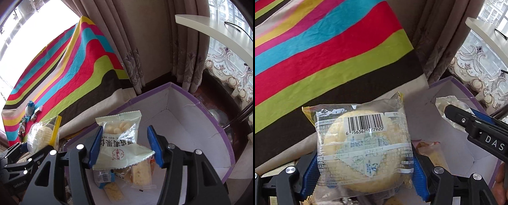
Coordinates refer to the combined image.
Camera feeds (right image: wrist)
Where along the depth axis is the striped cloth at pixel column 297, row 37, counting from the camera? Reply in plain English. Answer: Relative to the camera, the striped cloth at pixel column 297, row 37 sits at a depth of 0.229 m.
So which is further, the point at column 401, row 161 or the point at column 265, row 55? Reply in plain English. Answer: Of the point at column 401, row 161 and the point at column 265, row 55, the more distant from the viewpoint is the point at column 265, row 55.
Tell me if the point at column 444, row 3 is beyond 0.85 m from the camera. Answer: no
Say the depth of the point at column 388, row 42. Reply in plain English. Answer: The point at column 388, row 42 lies at roughly 0.233 m from the camera.
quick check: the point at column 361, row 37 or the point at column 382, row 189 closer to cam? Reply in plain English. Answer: Of the point at column 361, row 37 and the point at column 382, row 189, the lower depth value goes to the point at column 382, row 189.
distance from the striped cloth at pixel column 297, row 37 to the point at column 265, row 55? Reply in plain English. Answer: The point at column 265, row 55 lies at a distance from the striped cloth at pixel column 297, row 37 of about 0.078 m.
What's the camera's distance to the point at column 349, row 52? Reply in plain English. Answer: The camera is separated from the point at column 349, row 52 by 0.228 m.
